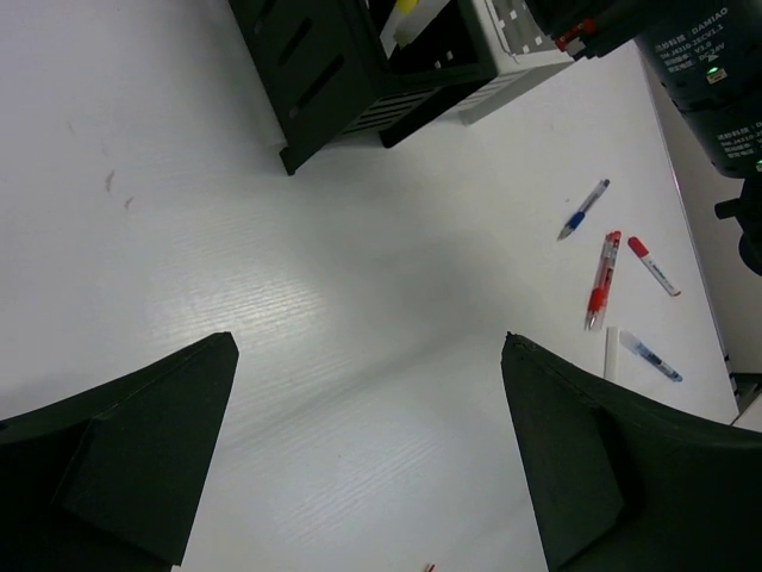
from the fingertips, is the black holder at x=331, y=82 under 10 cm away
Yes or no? no
